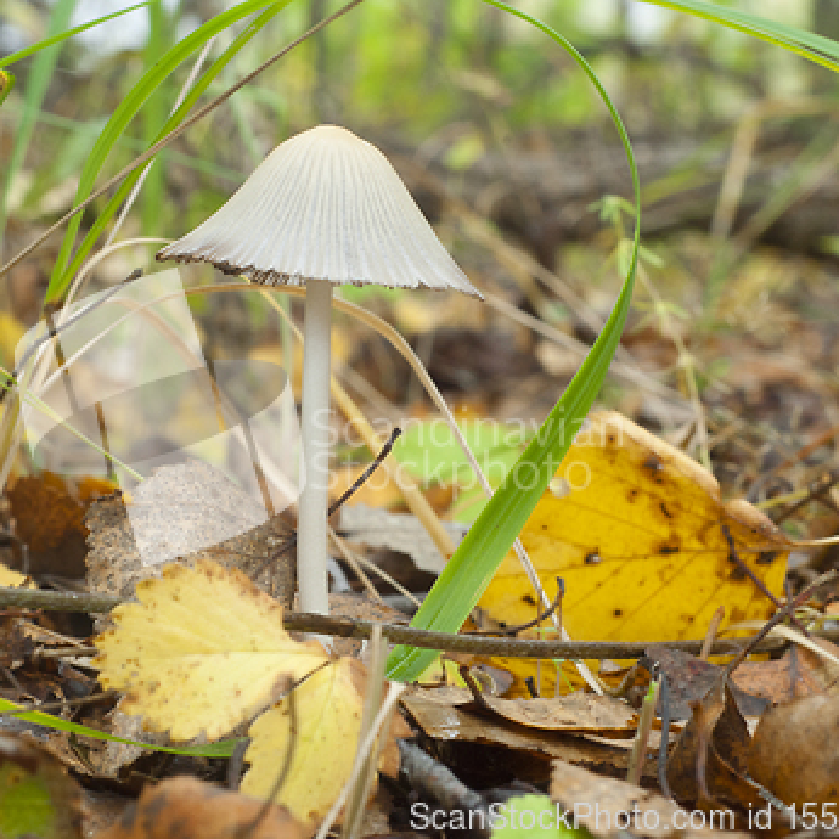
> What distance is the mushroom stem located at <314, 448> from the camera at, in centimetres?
19.4
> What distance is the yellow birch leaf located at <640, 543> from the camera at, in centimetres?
22.8
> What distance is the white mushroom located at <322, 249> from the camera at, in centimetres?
17.8
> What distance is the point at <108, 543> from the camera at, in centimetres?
20.2
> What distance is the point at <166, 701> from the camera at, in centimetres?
16.5
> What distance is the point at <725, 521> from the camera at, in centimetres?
22.6
